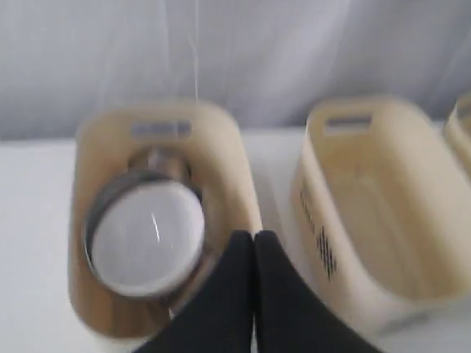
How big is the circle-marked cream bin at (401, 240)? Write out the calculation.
True span ~ 27.3 cm
Edges: (345, 99), (427, 311)
Span in pixels = sqrt((427 - 345)**2 + (311 - 99)**2) = 227 px
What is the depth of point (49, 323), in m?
0.462
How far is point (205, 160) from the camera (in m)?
0.552
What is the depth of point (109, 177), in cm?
50.5
